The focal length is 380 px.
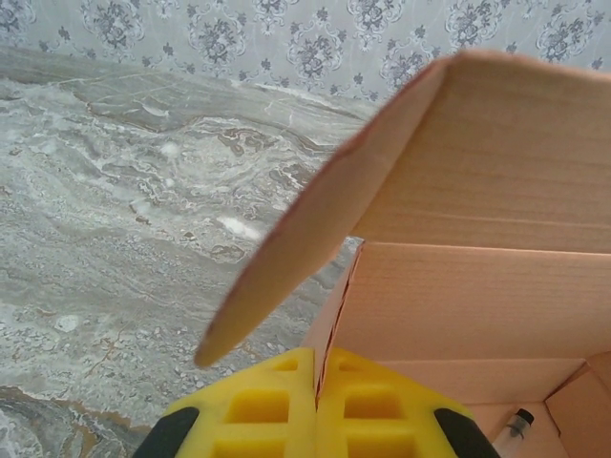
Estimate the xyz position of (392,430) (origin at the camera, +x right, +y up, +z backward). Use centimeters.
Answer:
(1.3, -3.1, -5.7)

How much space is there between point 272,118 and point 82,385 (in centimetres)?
29.4

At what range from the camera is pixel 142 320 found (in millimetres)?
199

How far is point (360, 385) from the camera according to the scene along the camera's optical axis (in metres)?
0.071

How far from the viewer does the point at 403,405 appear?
0.064 m

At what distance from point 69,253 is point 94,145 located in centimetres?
12.2

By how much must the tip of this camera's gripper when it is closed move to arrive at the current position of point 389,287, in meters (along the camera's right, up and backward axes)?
(0.020, 0.019, -0.009)

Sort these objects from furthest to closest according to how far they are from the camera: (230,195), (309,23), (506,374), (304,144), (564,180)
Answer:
(309,23)
(304,144)
(230,195)
(506,374)
(564,180)

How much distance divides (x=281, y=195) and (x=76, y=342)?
0.168m

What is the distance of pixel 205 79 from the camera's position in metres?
0.431

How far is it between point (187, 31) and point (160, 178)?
237 millimetres

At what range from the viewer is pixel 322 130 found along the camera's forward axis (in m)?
0.387

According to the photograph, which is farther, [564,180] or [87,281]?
[87,281]

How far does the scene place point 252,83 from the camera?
0.442 meters

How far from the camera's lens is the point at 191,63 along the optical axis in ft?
1.486

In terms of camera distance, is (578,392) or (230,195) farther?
(230,195)

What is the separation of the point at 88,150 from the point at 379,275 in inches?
11.54

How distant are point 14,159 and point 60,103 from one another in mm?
94

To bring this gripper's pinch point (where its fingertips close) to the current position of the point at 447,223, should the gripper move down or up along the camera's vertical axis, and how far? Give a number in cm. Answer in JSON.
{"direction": "up", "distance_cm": 3.6}

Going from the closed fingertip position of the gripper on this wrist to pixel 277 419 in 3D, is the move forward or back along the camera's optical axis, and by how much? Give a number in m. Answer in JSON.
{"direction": "back", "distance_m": 0.024}

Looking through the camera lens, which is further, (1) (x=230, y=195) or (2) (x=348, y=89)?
(2) (x=348, y=89)

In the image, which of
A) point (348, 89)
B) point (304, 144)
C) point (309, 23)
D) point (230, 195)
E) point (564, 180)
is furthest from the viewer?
point (348, 89)

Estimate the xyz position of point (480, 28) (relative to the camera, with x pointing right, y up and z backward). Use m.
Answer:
(0.199, 0.235, -0.433)

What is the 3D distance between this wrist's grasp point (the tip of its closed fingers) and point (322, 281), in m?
0.146

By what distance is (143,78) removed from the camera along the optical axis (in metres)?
0.408

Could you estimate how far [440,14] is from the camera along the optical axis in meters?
0.423

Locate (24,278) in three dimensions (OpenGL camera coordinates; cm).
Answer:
(-15.9, -2.7, -20.6)
